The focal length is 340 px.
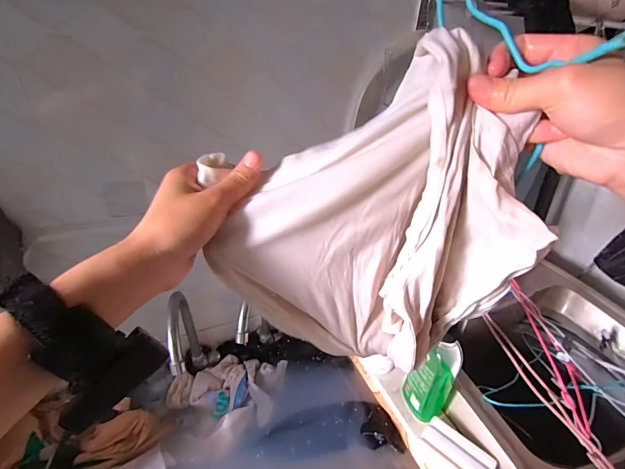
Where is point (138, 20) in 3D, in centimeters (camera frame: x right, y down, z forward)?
(-23.1, -28.4, 45.0)

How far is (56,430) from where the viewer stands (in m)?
0.59

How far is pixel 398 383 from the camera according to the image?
65.1 cm

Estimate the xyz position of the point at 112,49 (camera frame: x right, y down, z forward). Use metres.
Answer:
(-0.272, -0.250, 0.459)

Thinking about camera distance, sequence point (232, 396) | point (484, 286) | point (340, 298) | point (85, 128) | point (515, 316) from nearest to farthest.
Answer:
1. point (484, 286)
2. point (340, 298)
3. point (85, 128)
4. point (232, 396)
5. point (515, 316)

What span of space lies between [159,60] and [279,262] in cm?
39.4

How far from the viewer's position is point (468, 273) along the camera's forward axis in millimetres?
270

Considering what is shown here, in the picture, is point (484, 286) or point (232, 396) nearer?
point (484, 286)

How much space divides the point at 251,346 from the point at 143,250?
0.59 meters

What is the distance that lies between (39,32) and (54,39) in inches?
0.60

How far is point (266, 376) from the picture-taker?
73.5 centimetres

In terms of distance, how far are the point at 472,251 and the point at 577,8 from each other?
693 millimetres

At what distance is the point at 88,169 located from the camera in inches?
19.80

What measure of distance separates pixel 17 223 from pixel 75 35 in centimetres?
27.1

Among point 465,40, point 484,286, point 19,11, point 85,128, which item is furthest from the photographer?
point 85,128

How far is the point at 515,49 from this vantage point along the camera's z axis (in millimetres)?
223

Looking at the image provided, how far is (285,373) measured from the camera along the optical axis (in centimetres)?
75.4

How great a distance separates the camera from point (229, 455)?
0.61m

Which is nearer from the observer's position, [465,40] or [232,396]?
[465,40]

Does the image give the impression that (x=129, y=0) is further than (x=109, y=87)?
No

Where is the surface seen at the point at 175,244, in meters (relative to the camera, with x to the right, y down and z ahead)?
(-0.090, 0.007, 0.223)

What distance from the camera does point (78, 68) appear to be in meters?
0.45

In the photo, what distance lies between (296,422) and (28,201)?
59.3 centimetres
